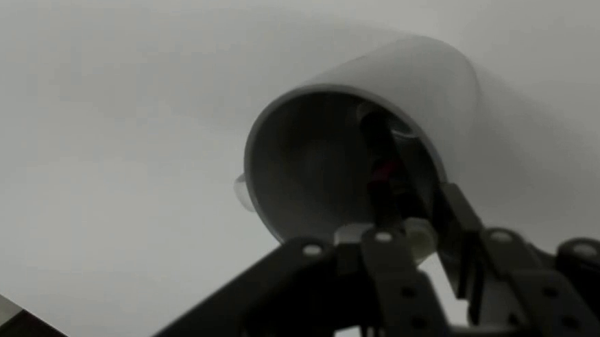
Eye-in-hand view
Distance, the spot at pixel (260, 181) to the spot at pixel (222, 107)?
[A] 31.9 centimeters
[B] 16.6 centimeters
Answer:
B
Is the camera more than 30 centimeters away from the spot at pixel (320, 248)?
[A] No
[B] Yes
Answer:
A
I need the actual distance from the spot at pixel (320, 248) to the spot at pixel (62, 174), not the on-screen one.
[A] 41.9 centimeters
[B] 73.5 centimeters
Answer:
A
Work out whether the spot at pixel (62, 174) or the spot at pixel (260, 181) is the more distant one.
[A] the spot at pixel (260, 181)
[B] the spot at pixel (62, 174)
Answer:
B
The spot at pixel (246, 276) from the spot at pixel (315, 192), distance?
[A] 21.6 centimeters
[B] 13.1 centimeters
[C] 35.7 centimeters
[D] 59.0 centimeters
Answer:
B
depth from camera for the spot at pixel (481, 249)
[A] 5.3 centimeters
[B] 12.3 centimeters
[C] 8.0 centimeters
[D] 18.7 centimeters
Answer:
B
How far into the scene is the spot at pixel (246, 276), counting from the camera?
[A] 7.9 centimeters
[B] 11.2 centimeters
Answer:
B
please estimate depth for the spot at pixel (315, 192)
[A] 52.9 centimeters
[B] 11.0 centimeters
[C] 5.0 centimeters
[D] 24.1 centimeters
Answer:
D
